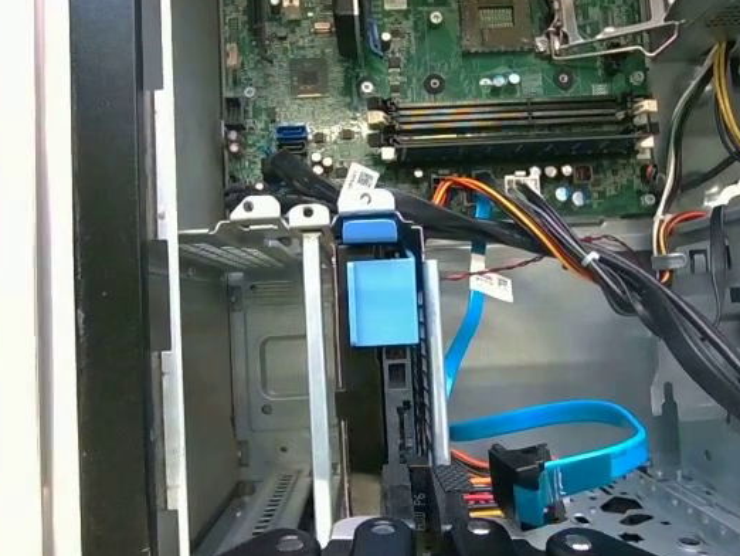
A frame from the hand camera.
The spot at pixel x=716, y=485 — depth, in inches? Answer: The depth is 11.0 in.
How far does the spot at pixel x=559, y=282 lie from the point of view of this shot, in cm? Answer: It's 33.1 cm away.
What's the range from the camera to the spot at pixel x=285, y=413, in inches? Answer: The depth is 12.6 in.
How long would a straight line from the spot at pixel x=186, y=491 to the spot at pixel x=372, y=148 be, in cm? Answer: 21.0 cm
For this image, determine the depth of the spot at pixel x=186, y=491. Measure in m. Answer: About 0.160 m.
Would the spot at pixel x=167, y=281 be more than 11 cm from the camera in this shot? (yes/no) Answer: yes
